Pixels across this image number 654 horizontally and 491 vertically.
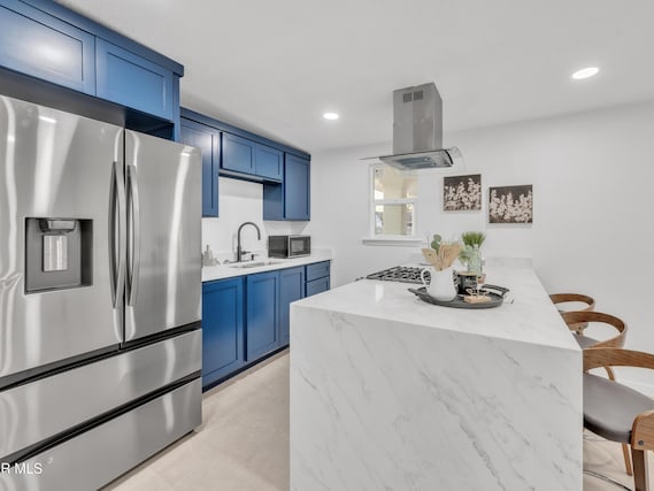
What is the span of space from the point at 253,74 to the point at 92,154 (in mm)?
1209

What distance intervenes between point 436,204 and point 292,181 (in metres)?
1.76

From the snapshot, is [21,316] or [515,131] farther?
[515,131]

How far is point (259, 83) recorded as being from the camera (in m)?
2.37

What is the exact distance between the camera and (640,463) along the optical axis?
1.03 metres

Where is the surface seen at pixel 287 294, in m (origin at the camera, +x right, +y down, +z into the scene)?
(-0.42, 0.54, 3.49)

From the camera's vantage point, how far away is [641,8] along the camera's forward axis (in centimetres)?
155

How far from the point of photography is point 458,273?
1.61 m

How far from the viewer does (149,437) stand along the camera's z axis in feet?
5.81

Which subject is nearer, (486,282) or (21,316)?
(21,316)

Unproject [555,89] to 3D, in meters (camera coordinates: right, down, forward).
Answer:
(1.73, -1.18, 2.41)

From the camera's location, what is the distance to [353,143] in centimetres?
392

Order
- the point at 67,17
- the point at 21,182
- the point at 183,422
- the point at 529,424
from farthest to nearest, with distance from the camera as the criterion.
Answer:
the point at 183,422, the point at 67,17, the point at 21,182, the point at 529,424

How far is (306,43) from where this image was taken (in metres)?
1.86

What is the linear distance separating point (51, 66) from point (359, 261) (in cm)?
326

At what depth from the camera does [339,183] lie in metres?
4.20

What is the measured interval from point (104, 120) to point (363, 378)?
7.25ft

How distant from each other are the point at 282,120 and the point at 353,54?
1.30 m

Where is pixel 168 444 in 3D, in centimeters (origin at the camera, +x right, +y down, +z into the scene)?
(-92, 116, 187)

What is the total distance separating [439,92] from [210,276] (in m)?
2.28

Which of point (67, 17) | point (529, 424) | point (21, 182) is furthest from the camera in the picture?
point (67, 17)

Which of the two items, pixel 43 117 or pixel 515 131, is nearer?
pixel 43 117

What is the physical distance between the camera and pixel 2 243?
1254mm
